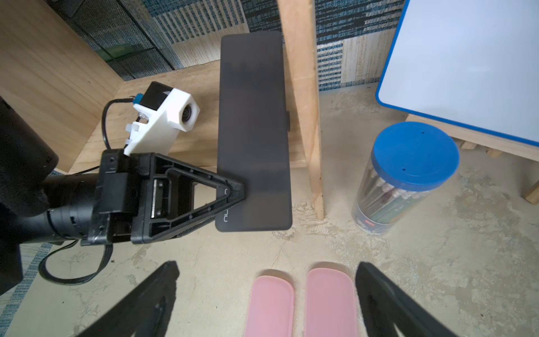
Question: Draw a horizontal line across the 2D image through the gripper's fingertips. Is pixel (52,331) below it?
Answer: yes

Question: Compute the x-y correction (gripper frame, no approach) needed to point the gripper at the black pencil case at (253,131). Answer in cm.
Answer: 1.5 centimeters left, 3.2 centimeters up

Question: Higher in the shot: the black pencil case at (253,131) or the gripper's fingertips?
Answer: the black pencil case at (253,131)

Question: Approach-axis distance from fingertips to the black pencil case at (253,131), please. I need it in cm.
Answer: ~12.4 centimeters

